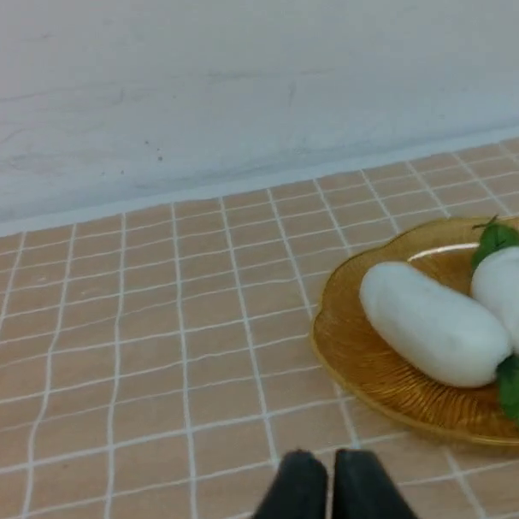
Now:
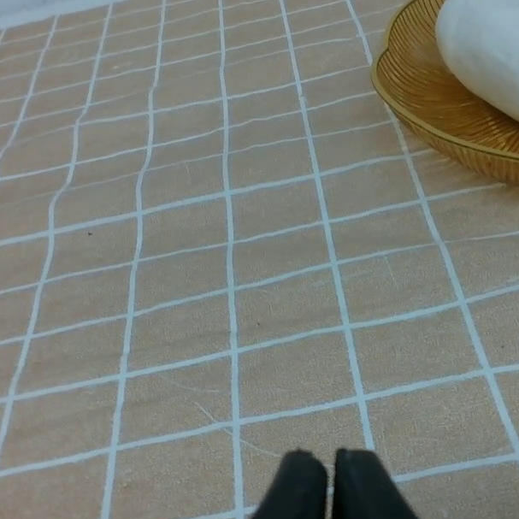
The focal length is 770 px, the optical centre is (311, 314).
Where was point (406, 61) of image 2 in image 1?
[337, 314]
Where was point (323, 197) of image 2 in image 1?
[272, 438]
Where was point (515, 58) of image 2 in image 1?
[427, 333]
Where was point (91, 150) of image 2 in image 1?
[63, 378]
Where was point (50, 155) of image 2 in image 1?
[25, 382]
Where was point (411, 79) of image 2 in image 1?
[344, 332]
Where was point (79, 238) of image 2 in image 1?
[56, 471]
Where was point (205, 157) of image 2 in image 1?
[168, 392]
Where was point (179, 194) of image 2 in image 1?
[146, 429]
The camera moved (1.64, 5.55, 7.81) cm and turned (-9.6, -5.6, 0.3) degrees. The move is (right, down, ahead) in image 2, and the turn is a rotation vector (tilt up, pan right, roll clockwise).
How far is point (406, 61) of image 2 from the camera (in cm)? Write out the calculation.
In image 1: (337, 314)
Lens distortion: small
Without the rotation = (337, 314) rotated by (9.6, 5.6, -0.3) degrees = (414, 183)
Shift in y = 183 − 61 = 122 px
Pixels from centre = 183 − 314 = -131 px
Depth = (focal length × move down − pixels from centre × move ahead) / shift = (770 × 5.55 − (-131) × 7.81) / 122 = (4273.5 − (-1023.11)) / 122 = 5296.61 / 122 = 43.4 cm
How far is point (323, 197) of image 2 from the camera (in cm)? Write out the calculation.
In image 1: (272, 438)
Lens distortion: small
Without the rotation = (272, 438) rotated by (9.6, 5.6, -0.3) degrees = (348, 308)
Shift in y = 308 − 197 = 111 px
Pixels from centre = 308 − 314 = -6 px
Depth = (focal length × move down − pixels from centre × move ahead) / shift = (770 × 5.55 − (-6) × 7.81) / 111 = (4273.5 − (-46.86)) / 111 = 4320.36 / 111 = 38.9 cm
